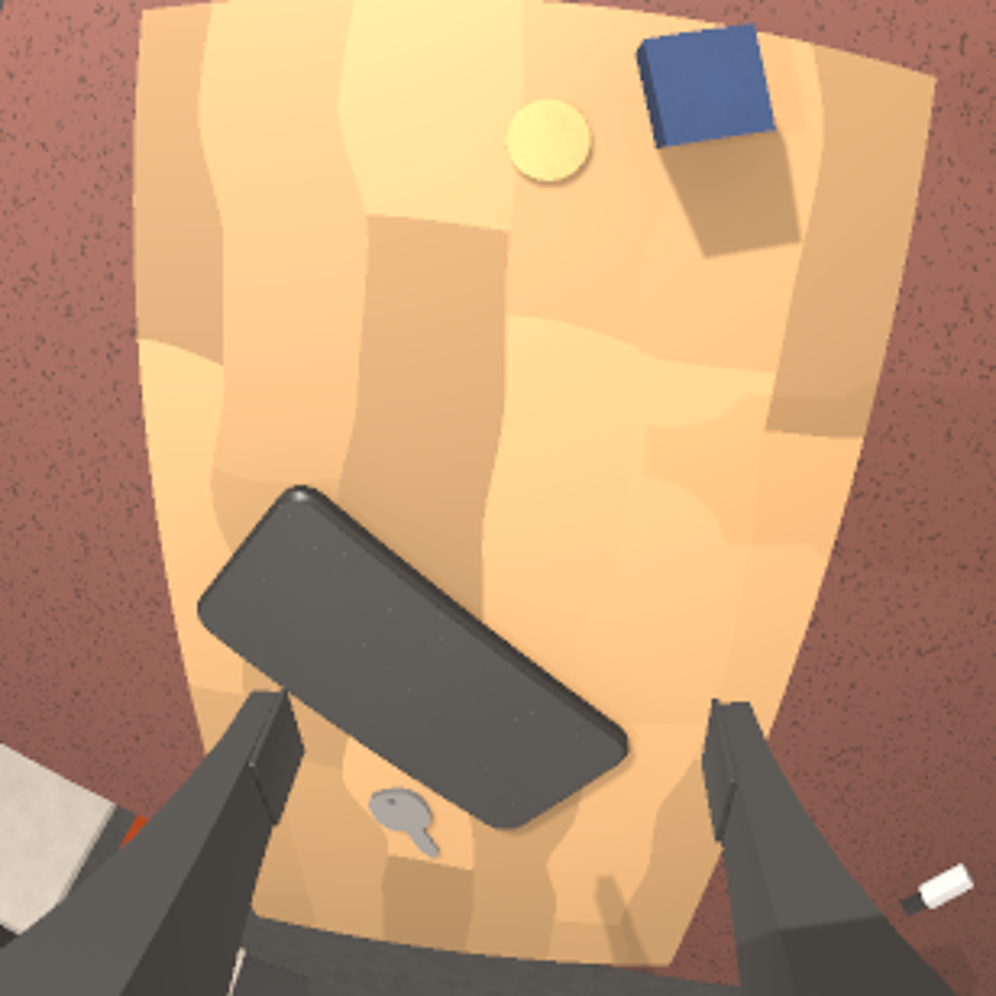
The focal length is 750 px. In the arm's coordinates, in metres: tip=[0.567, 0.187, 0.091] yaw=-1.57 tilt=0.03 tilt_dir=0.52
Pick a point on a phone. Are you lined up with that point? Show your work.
Phone: pixel (402, 664)
Going straight down, the gripper lands at: (538, 432)
Error right in the picture ≈ -0.047 m
Error up in the picture ≈ -0.080 m
Picture right, in the arm's axes = (cos(yaw), sin(yaw)) = (cos(-1.57), sin(-1.57)) = (0.001, -1.000)
Picture up, in the arm's axes = (-sin(yaw), cos(yaw)) = (1.000, 0.001)
Move = error right × picture right + error up × picture up = -0.047 × (0.001, -1.000) + (-0.080) × (1.000, 0.001) = (-0.080, 0.047) m
Target = tip + move = (0.567, 0.187) + (-0.080, 0.047) = (0.487, 0.234) m
Length of the move = √((-0.080)² + 0.047²) = 0.093 m
Lined up (within 0.02 m)? 0.093 ≥ 0.02, so no
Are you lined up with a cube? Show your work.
Cube: pixel (706, 85)
Going straight down, the gripper lands at: (538, 432)
Error right in the picture ≈ 0.039 m
Error up in the picture ≈ 0.096 m
Picture right, in the arm's axes = (cos(yaw), sin(yaw)) = (cos(-1.57), sin(-1.57)) = (0.001, -1.000)
Picture up, in the arm's axes = (-sin(yaw), cos(yaw)) = (1.000, 0.001)
Move = error right × picture right + error up × picture up = 0.039 × (0.001, -1.000) + 0.096 × (1.000, 0.001) = (0.096, -0.039) m
Target = tip + move = (0.567, 0.187) + (0.096, -0.039) = (0.663, 0.148) m
Length of the move = √(0.096² + (-0.039)²) = 0.104 m
Lined up (within 0.02 m)? 0.104 ≥ 0.02, so no
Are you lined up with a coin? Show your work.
Coin: pixel (548, 140)
Going straight down, the gripper lands at: (538, 432)
Error right in the picture ≈ 0.002 m
Error up in the picture ≈ 0.082 m
Picture right, in the arm's axes = (cos(yaw), sin(yaw)) = (cos(-1.57), sin(-1.57)) = (0.001, -1.000)
Picture up, in the arm's axes = (-sin(yaw), cos(yaw)) = (1.000, 0.001)
Move = error right × picture right + error up × picture up = 0.002 × (0.001, -1.000) + 0.082 × (1.000, 0.001) = (0.082, -0.002) m
Target = tip + move = (0.567, 0.187) + (0.082, -0.002) = (0.649, 0.185) m
Length of the move = √(0.082² + (-0.002)²) = 0.082 m
Lined up (within 0.02 m)? 0.082 ≥ 0.02, so no
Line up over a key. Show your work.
Key: pixel (405, 816)
Going straight down, the gripper lands at: (538, 432)
Error right in the picture ≈ -0.058 m
Error up in the picture ≈ -0.167 m
Picture right, in the arm's axes = (cos(yaw), sin(yaw)) = (cos(-1.57), sin(-1.57)) = (0.001, -1.000)
Picture up, in the arm's axes = (-sin(yaw), cos(yaw)) = (1.000, 0.001)
Move = error right × picture right + error up × picture up = -0.058 × (0.001, -1.000) + (-0.167) × (1.000, 0.001) = (-0.167, 0.058) m
Target = tip + move = (0.567, 0.187) + (-0.167, 0.058) = (0.400, 0.245) m
Length of the move = √((-0.167)² + 0.058²) = 0.177 m
Lined up before moving (within 0.02 m)? 0.177 ≥ 0.02, so no
